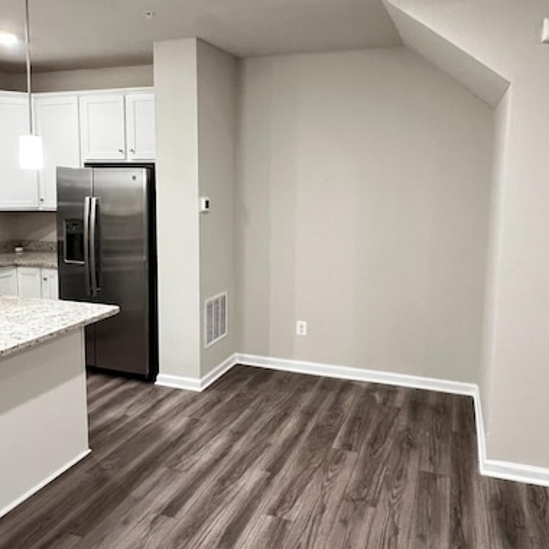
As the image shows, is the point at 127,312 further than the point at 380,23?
Yes

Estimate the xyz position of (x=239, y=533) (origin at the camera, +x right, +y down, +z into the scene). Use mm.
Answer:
(-164, 1220, 2430)

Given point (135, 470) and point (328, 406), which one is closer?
point (135, 470)

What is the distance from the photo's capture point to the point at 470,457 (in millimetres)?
3098

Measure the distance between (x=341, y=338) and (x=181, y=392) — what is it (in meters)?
1.41

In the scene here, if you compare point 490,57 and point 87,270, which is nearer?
point 490,57

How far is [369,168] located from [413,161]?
0.36m

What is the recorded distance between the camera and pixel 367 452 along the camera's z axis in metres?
3.15

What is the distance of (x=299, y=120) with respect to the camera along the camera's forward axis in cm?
411

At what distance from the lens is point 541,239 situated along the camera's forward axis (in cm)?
261

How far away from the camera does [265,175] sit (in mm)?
4304

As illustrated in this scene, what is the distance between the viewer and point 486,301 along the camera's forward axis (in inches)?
139

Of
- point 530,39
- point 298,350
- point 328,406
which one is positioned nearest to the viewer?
point 530,39

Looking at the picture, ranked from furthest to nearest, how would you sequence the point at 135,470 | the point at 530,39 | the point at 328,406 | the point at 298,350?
the point at 298,350 > the point at 328,406 > the point at 135,470 > the point at 530,39

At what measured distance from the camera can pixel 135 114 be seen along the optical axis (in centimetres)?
420

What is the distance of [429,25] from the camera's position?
2.62m

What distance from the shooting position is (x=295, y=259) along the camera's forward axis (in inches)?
171

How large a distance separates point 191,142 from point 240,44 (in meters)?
0.87

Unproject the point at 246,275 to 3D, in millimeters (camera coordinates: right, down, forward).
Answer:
(-254, -7, 4532)

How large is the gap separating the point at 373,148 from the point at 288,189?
81 cm

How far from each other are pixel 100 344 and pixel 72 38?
2.48 metres

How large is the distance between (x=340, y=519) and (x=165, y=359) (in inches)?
82.1

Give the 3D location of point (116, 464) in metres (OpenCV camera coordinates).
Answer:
(-0.93, 1.11, 3.01)
